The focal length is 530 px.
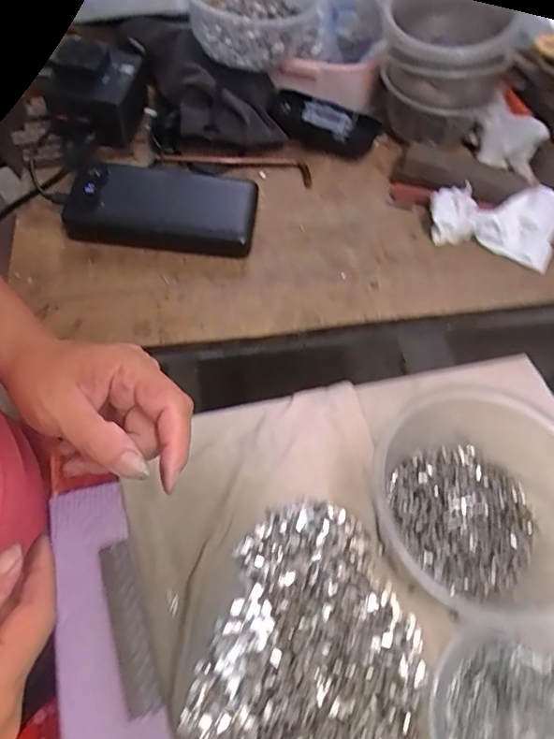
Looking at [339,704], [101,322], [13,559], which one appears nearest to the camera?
[13,559]

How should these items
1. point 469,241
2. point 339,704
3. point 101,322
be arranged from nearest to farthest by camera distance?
point 339,704 < point 101,322 < point 469,241

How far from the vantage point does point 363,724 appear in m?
0.294

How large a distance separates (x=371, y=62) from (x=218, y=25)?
5.95 inches

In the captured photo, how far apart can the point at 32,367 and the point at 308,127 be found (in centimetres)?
35.0

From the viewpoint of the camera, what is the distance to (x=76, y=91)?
0.468m

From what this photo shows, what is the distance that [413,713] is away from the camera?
30.5 cm

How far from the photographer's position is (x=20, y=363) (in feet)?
0.921

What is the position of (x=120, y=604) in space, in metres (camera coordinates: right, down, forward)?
(-0.097, 0.145, 0.326)

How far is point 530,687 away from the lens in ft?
0.994

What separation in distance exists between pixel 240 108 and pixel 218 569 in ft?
1.302

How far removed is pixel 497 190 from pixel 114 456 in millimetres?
423

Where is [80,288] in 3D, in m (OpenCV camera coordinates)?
(-0.156, -0.065, 0.421)

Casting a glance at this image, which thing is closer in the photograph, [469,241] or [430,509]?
[430,509]

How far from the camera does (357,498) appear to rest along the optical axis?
37.6 cm

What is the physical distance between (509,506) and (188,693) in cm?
23.7

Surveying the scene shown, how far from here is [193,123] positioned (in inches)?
19.09

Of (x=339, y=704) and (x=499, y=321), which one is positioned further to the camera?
(x=499, y=321)

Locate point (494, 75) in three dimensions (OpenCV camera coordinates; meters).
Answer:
(0.208, -0.281, 0.503)

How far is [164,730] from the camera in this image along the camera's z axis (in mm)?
299

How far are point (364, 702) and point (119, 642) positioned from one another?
148mm

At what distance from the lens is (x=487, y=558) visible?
1.156 ft
